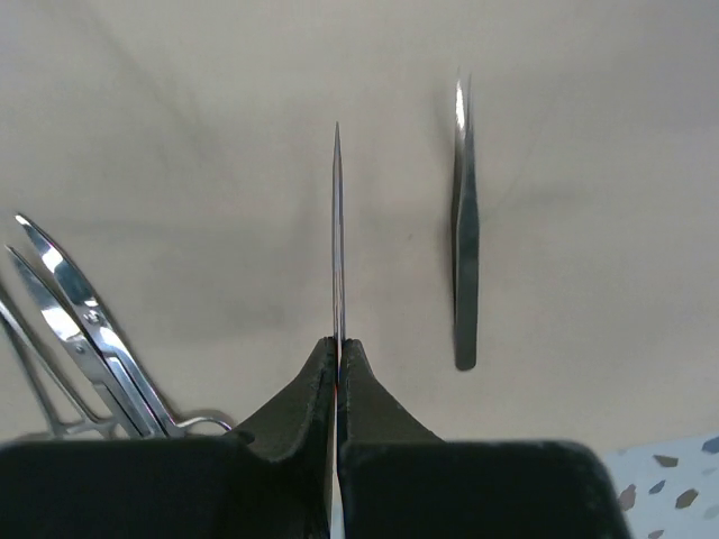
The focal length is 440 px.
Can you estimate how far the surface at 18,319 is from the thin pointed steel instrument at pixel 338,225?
139 millimeters
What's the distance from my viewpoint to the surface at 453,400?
216 millimeters
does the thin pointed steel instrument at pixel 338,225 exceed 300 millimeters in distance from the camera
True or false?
false
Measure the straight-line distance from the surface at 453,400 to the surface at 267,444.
163 millimeters
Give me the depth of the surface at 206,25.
149 millimeters
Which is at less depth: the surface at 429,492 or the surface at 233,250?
the surface at 429,492
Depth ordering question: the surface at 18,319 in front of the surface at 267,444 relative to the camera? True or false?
false
